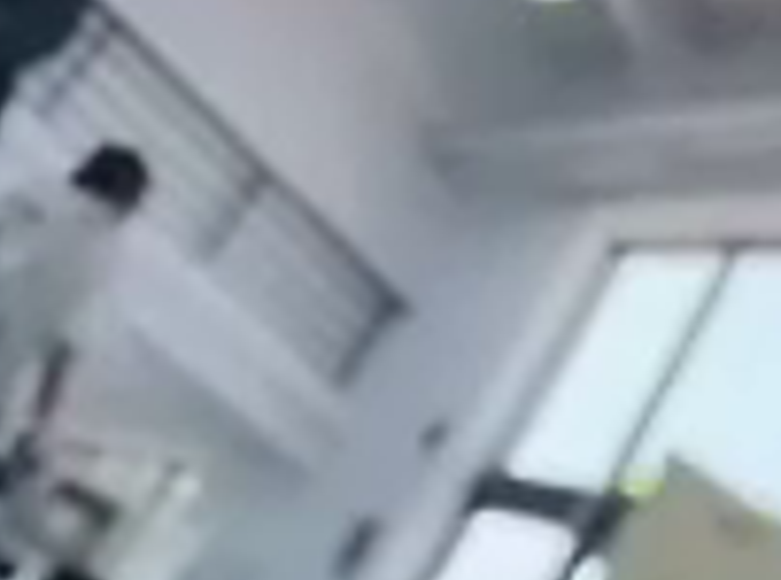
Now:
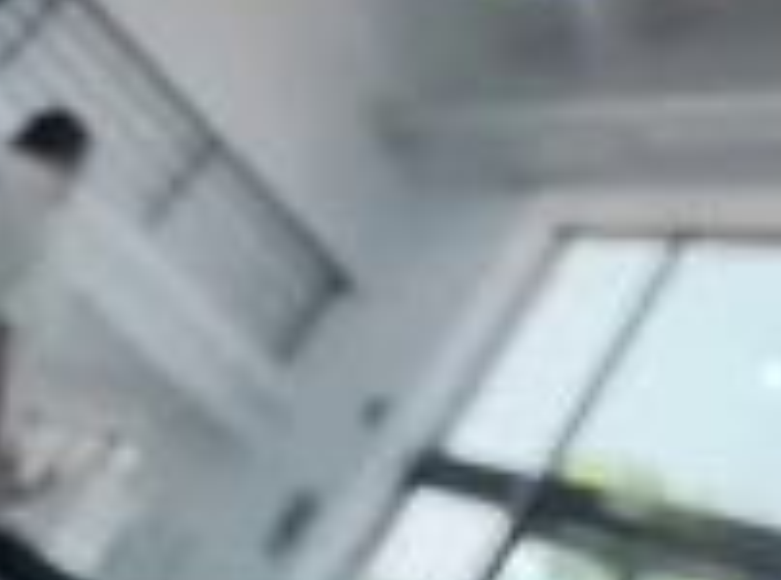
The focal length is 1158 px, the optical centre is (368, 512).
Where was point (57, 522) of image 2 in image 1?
[124, 555]
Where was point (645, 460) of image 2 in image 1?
[706, 472]
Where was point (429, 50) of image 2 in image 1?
[474, 71]
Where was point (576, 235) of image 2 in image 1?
[628, 250]
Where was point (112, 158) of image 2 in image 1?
[167, 194]
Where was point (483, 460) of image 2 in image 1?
[544, 478]
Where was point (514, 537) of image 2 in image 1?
[577, 554]
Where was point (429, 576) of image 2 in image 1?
out of view
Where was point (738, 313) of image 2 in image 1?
out of view
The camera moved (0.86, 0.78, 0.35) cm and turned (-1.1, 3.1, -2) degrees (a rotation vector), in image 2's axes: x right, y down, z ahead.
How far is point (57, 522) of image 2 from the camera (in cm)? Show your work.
In image 1: (124, 555)
Lens distortion: small
Without the rotation = (124, 555) rotated by (1.1, -3.1, 2) degrees = (57, 523)
Disparity in y = 523 - 522 = 1 px, too small to triangulate
Depth ~ 253.3 cm
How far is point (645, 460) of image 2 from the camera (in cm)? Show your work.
In image 1: (706, 472)
Lens distortion: small
Without the rotation = (706, 472) rotated by (1.1, -3.1, 2) degrees = (641, 461)
Disparity in x = 641 - 645 = -4 px, too small to triangulate
Depth ~ 539.7 cm
